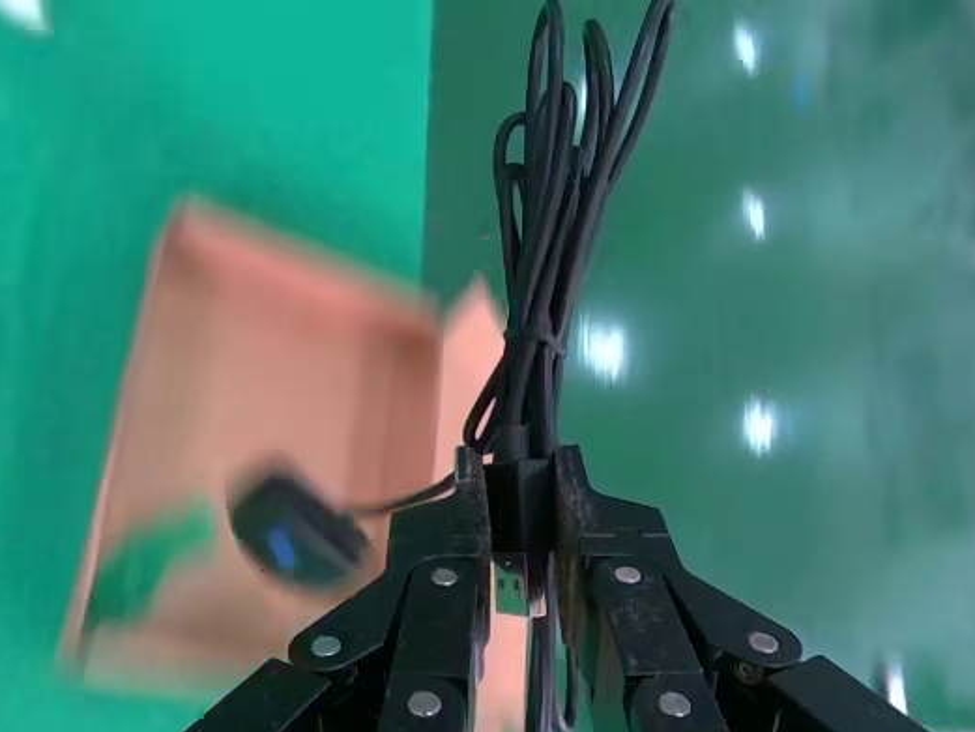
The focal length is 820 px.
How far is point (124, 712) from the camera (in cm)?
38.5
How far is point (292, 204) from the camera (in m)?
0.51
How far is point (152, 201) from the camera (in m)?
0.46
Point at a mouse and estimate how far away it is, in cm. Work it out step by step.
Position in the image: (302, 538)
Opposite edges: (240, 492), (351, 576)
Apparent size = √((351 - 240)² + (576 - 492)²) = 139 px
Actual size ≈ 7.9 cm
Depth = focal length · actual size / apparent size = 820 · 7.9 / 139 = 46.6 cm
